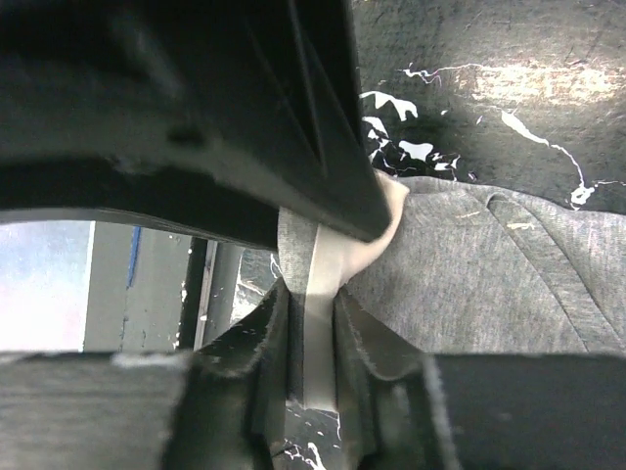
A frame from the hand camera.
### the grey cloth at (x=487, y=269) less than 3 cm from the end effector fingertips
Nope

